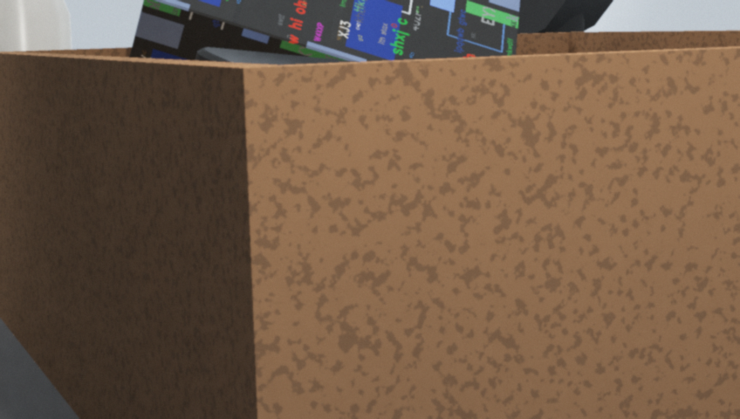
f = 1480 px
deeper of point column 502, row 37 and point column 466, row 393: Point column 502, row 37.
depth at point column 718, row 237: 0.332 m.
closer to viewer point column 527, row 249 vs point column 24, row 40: Point column 527, row 249.
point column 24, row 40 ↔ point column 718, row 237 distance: 0.586 m.
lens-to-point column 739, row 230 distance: 0.334 m.
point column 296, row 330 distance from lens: 0.297 m.
